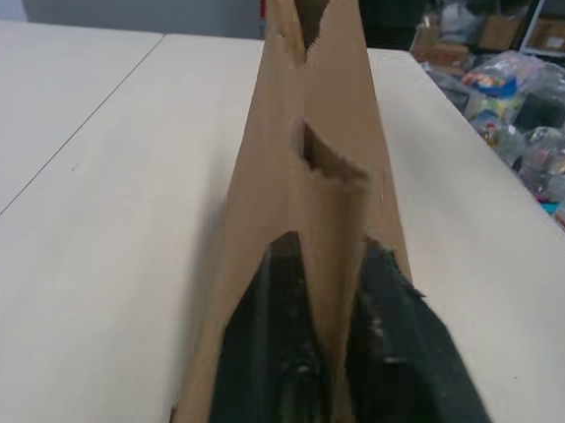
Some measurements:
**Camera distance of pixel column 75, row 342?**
~19 cm

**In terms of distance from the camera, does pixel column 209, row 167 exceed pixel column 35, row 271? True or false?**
true

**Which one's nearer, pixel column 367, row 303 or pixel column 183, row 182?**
pixel column 367, row 303

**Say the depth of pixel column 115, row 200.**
~27 cm

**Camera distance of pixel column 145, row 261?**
~23 cm

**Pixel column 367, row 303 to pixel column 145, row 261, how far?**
~19 cm

